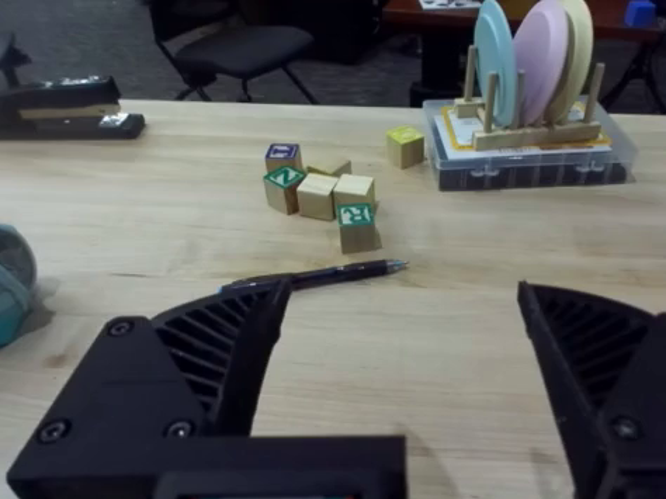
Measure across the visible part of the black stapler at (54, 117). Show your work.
Actual size ≈ 6.1 cm
Endpoints: (54, 81), (55, 137)
Size in pixels = √((55 - 54)² + (137 - 81)²) = 56 px
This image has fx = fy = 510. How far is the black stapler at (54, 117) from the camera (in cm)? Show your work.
Distance = focal length × actual size / size in pixels = 510 × 6.1 / 56 = 55.6 cm
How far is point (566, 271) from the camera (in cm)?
41.6
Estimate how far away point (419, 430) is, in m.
0.31
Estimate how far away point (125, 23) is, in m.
3.33
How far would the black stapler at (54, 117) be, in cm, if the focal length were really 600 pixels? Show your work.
Distance = focal length × actual size / size in pixels = 600 × 6.1 / 56 = 65.4 cm
